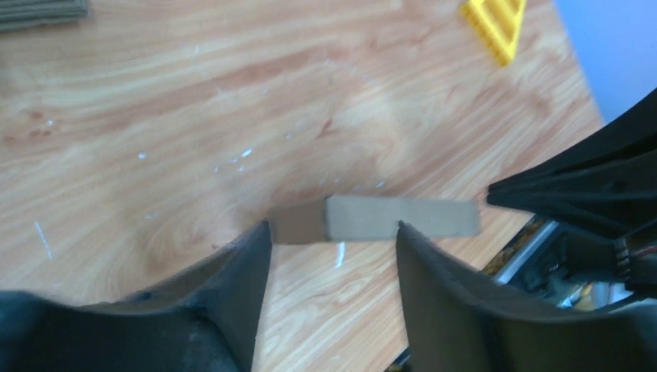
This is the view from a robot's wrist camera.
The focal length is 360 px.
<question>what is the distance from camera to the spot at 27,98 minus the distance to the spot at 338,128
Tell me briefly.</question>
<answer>Estimated -10.6 centimeters.</answer>
